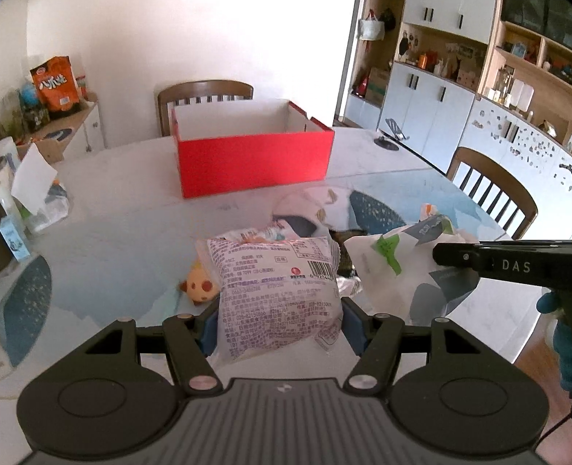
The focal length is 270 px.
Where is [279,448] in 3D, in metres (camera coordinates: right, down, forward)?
(-0.001, 0.040, 0.039)

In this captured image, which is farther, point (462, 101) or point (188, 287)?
point (462, 101)

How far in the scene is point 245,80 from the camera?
1.194m

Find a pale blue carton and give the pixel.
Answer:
(15, 239)

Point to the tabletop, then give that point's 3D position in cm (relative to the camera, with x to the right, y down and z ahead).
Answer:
(115, 220), at (-27.9, -2.0, 38.4)

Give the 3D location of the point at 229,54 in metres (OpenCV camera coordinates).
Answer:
(-0.265, -0.839, 1.067)

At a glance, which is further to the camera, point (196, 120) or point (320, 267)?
point (196, 120)

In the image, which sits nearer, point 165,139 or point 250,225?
point 250,225

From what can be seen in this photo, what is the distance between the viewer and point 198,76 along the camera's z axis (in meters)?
1.081

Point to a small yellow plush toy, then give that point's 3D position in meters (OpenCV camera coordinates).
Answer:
(199, 286), at (-0.100, 0.062, 0.301)

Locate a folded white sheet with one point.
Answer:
[33,182]

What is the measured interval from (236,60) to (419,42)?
2.281 m

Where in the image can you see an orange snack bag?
(57, 87)

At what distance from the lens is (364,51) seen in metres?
2.647

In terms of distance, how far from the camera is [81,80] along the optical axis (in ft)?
2.498

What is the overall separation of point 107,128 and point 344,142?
108.2 cm

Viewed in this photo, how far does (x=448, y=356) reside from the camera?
63 millimetres

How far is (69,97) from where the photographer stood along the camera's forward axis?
0.692 meters

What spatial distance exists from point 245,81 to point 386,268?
1300mm

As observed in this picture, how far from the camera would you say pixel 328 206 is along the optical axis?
47.6 cm

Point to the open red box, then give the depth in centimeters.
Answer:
(255, 164), 45.3 centimeters

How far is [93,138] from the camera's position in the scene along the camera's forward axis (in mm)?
844

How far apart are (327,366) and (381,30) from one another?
343.2 cm
